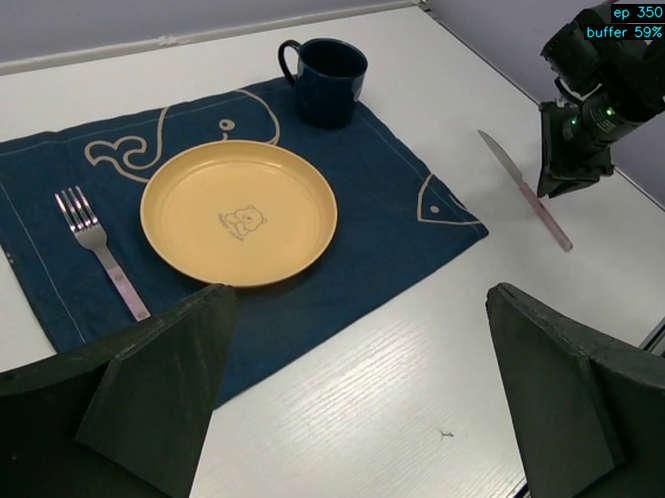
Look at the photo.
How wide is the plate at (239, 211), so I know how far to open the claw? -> 19.7 cm
